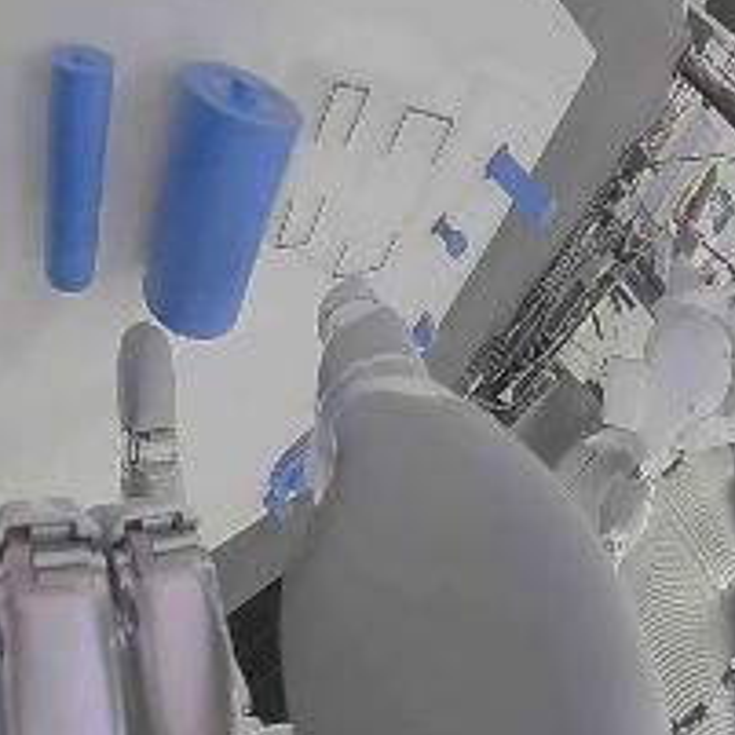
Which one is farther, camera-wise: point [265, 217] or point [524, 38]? Point [524, 38]
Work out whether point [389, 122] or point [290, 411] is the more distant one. Point [290, 411]
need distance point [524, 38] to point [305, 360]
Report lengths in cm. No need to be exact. 19 cm
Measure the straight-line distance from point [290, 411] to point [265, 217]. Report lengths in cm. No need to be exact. 20 cm
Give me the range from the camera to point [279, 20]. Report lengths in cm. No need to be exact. 13 cm
